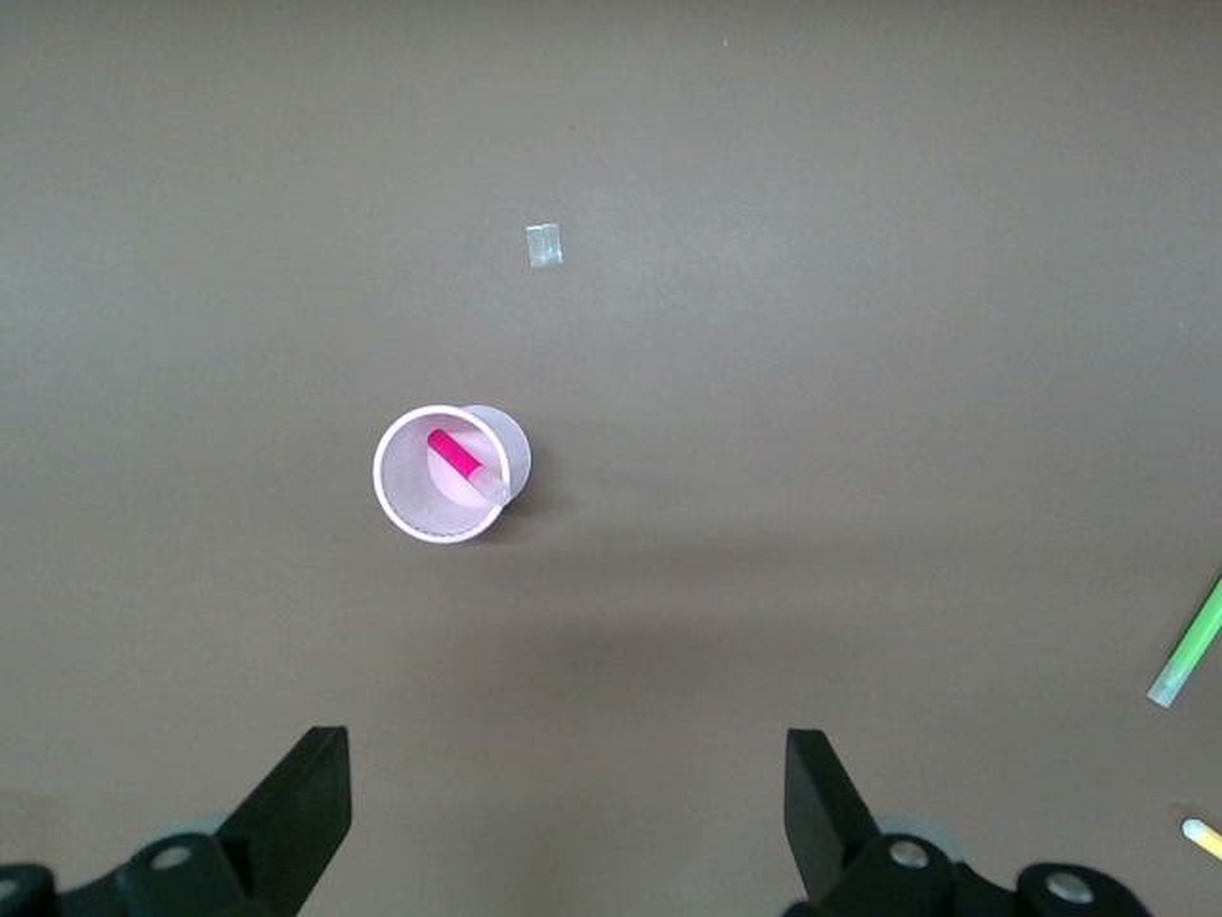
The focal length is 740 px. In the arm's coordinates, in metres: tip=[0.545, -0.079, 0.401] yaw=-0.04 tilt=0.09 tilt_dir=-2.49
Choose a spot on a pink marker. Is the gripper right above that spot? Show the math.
Pink marker: pixel (485, 482)
Spot straight below the gripper: (639, 471)
Error right in the image ≈ -0.093 m
Error up in the image ≈ 0.009 m
Image right, in the arm's axes = (cos(yaw), sin(yaw)) = (cos(-0.04), sin(-0.04)) = (0.999, -0.040)
Image up, in the arm's axes = (-sin(yaw), cos(yaw)) = (0.040, 0.999)
Move = error right × image right + error up × image up = -0.093 × (0.999, -0.040) + 0.009 × (0.040, 0.999) = (-0.093, 0.013) m
Target = tip + move = (0.545, -0.079) + (-0.093, 0.013) = (0.452, -0.066) m
Distance to move = √((-0.093)² + 0.013²) = 0.094 m
Lined up (within 0.02 m)? 0.094 ≥ 0.02, so no
